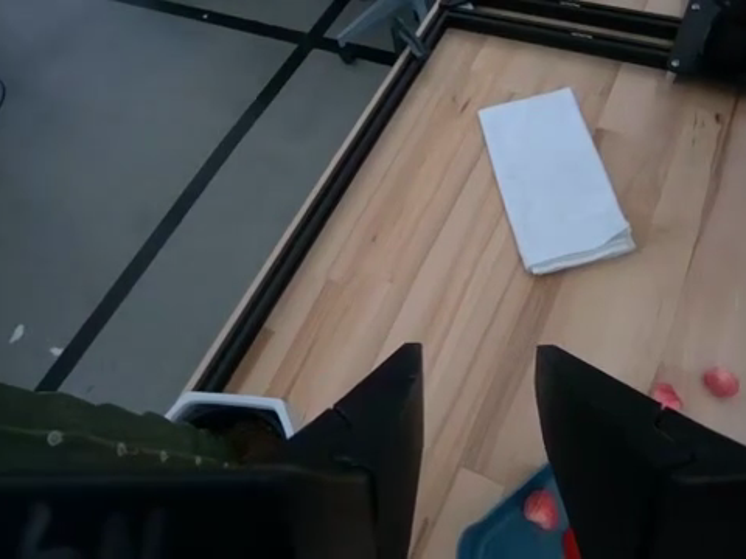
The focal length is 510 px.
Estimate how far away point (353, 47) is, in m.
2.00
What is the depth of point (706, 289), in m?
0.49
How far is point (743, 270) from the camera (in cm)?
49.9
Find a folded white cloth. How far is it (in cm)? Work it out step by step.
Pixel: (555, 179)
Edges: (500, 197), (603, 166)
Apparent span = sqrt((603 - 500)^2 + (197 - 166)^2) = 108 px
Real span ≈ 12.0 cm
Distance from the camera = focal length * real span / apparent span = 510 * 12.0 / 108 = 56.7 cm
